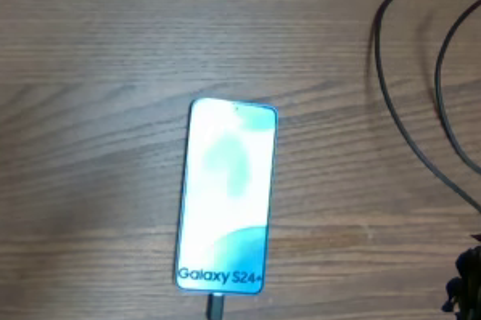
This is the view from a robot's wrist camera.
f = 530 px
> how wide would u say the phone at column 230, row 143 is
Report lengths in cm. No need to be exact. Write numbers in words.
Seven centimetres.
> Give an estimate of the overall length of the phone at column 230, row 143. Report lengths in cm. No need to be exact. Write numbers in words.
Sixteen centimetres.
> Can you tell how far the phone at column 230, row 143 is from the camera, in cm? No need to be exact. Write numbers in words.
Forty-four centimetres.
